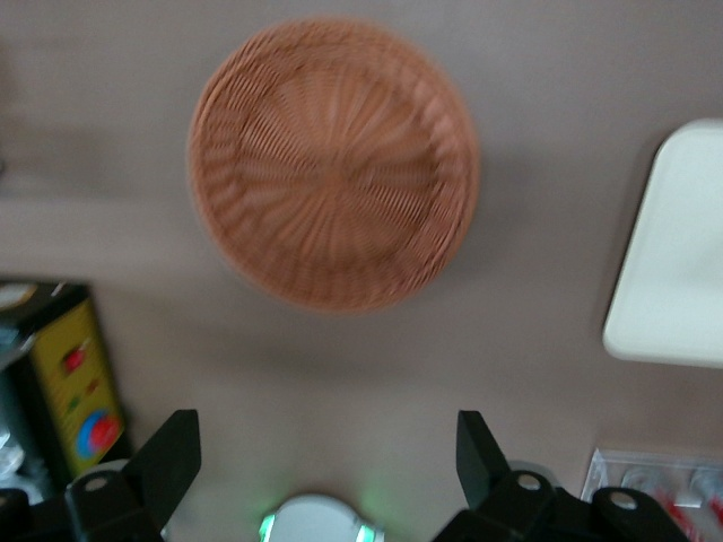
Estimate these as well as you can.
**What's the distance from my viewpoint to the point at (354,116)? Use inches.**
~17.8 in.

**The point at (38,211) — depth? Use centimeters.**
~55.2 cm.

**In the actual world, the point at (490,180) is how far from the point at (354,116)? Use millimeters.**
~160 mm.

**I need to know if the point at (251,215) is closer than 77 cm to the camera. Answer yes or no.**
Yes.

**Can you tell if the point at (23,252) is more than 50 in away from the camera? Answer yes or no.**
No.

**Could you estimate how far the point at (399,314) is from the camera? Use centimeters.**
~55.0 cm.

